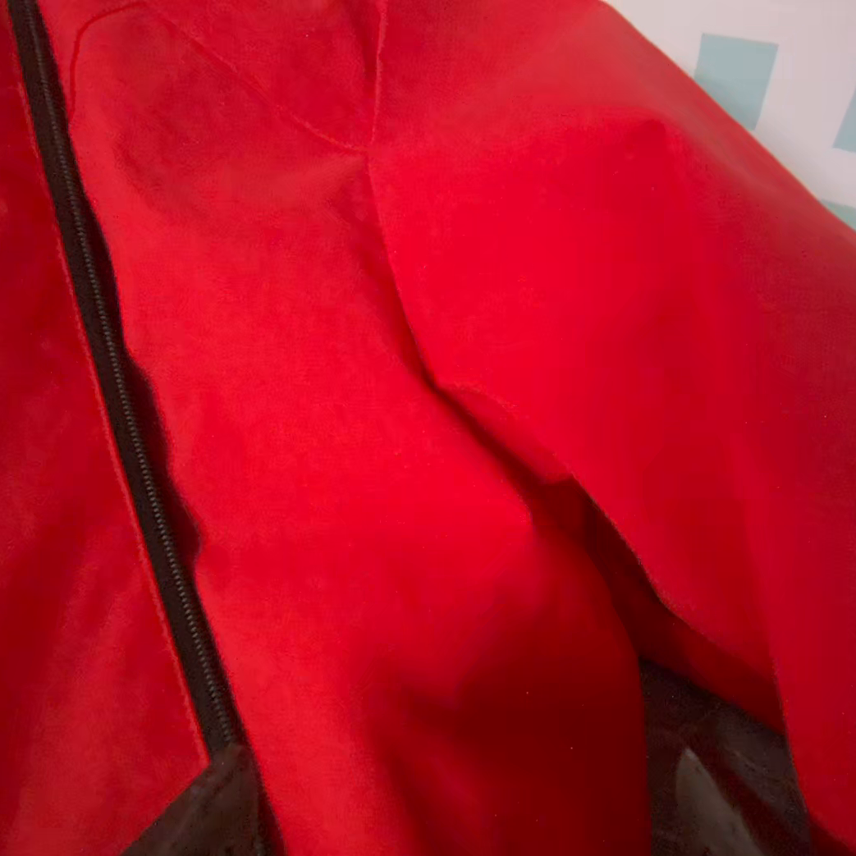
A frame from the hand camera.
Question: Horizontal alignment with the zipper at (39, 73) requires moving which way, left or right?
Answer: The side of the gripper that the zipper at (39, 73) is on is the left.

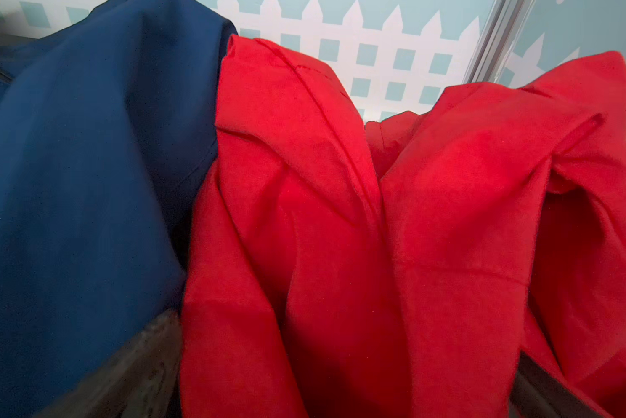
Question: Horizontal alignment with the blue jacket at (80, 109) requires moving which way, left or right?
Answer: The side of the gripper that the blue jacket at (80, 109) is on is the left.

